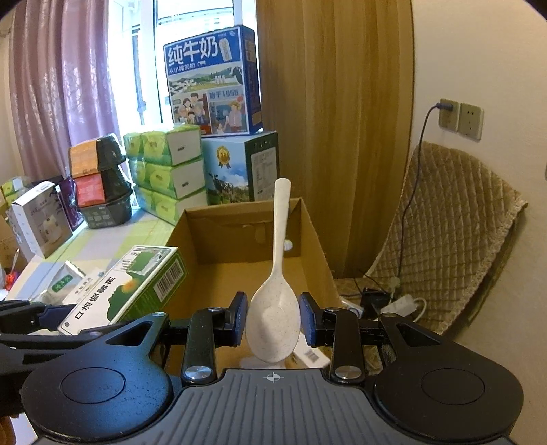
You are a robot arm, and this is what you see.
The depth at the spoon at column 275, row 301 is 14.1cm.
Along the camera's viewing axis, the point at column 356, row 233 is 93.6cm out.
The z-distance from the camera to the point at column 272, row 99 is 64.7cm.
Looking at the point at column 348, row 62 and the point at column 108, row 73, the camera sits closer to the point at column 348, row 62.
The Euclidean distance from the spoon at column 275, row 301 to the point at column 411, row 81 measures 87.1cm.
Looking through the camera, the point at column 211, row 304 is about 42.6cm away.
The z-distance from the camera to the point at column 361, row 120 is 70.7cm.
